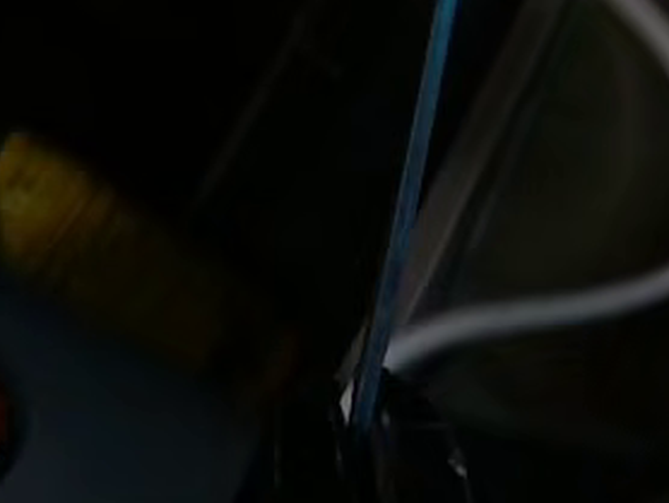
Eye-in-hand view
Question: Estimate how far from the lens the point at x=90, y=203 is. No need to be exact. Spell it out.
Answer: forty-three centimetres

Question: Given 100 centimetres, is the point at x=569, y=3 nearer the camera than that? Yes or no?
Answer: yes

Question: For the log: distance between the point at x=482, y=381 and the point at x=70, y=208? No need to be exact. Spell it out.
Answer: twenty centimetres

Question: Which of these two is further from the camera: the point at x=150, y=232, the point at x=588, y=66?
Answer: the point at x=588, y=66

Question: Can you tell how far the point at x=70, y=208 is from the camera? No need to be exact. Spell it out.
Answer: forty-two centimetres

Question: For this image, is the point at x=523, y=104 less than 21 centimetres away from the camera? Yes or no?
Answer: no

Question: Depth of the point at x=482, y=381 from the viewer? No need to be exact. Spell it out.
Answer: forty-one centimetres

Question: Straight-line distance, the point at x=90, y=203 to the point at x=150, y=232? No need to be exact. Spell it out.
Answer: three centimetres

